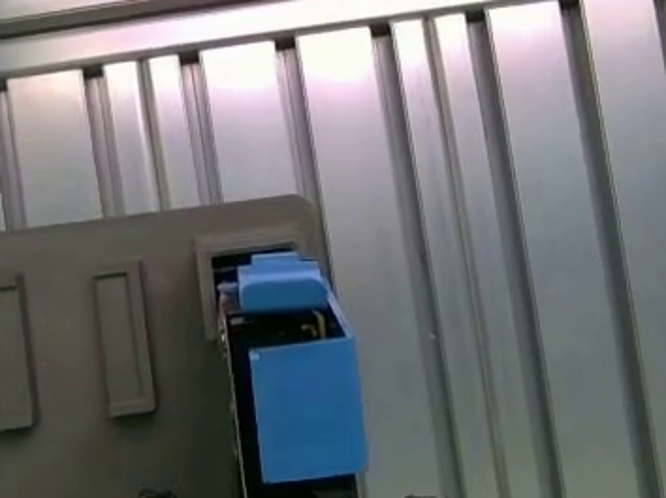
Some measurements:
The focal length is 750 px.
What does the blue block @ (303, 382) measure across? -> around 20mm
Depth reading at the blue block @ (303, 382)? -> around 143mm
